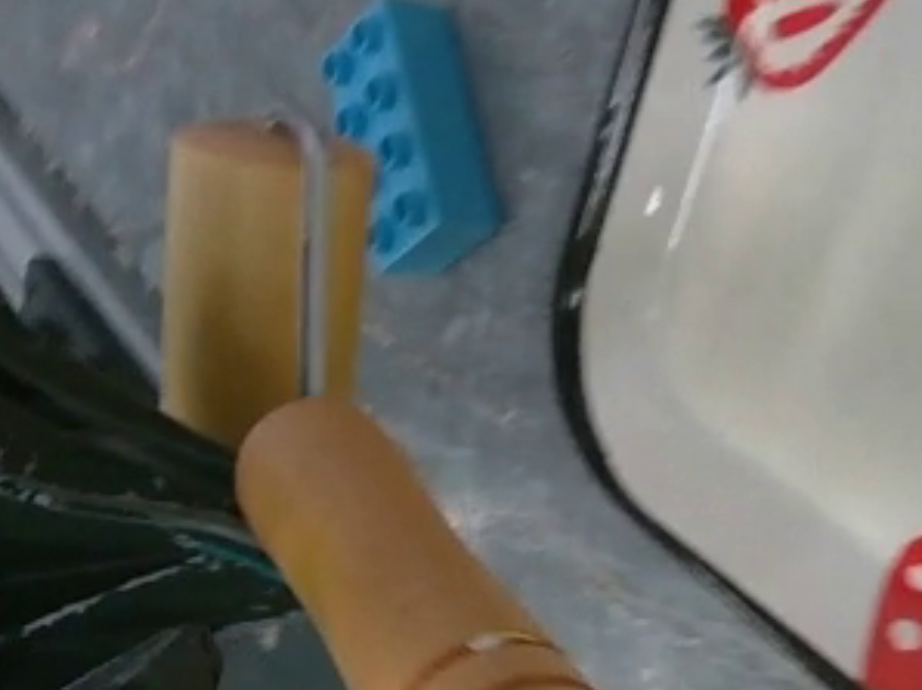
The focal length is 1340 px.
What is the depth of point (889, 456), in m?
0.253
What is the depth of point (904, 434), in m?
0.250
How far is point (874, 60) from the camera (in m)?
0.248
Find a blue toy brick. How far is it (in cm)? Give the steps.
Location: (400, 109)
Endpoints: (377, 5), (442, 266)
Span in pixels = sqrt((442 - 377)^2 + (266 - 5)^2) = 269 px
Actual span: about 6.8 cm
Depth = focal length * actual span / span in pixels = 1340 * 6.8 / 269 = 33.9 cm
